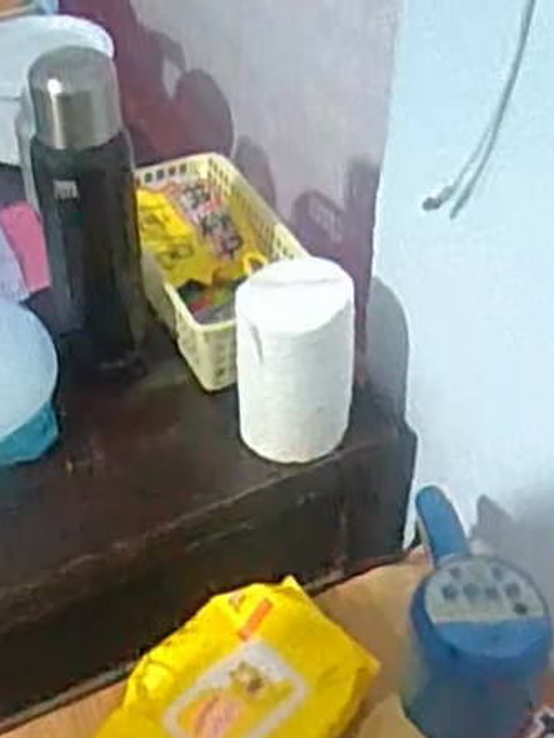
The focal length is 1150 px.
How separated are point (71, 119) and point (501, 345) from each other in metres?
0.357

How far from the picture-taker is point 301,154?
157.8cm

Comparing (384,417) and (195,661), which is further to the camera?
(384,417)

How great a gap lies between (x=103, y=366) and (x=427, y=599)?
38.4cm

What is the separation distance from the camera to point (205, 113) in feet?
4.716

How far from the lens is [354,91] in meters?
1.446

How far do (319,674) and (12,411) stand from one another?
0.983ft

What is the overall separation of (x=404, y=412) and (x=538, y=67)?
33.5cm

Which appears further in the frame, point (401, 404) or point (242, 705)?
point (401, 404)

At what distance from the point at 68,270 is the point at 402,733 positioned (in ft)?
1.551

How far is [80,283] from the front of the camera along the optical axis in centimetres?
102.1

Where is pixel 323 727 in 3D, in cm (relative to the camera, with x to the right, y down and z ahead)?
(3.1, 24.5, 80.9)

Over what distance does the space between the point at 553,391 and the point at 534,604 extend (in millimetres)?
193

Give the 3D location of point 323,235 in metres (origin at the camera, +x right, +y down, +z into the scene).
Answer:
(0.051, -0.147, 1.262)

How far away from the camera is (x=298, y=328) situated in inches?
33.16

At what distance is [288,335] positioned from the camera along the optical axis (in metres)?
0.847

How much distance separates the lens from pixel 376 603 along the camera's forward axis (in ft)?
3.088

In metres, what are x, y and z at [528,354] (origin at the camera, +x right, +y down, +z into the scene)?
(0.181, -0.011, 0.841)

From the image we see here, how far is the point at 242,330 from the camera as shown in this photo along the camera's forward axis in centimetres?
86.5

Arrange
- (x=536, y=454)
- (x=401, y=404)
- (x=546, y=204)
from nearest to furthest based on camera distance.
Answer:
1. (x=546, y=204)
2. (x=536, y=454)
3. (x=401, y=404)

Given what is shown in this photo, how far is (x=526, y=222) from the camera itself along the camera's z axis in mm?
787

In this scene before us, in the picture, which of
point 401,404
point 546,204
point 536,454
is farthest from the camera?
point 401,404

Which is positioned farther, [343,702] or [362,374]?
[362,374]
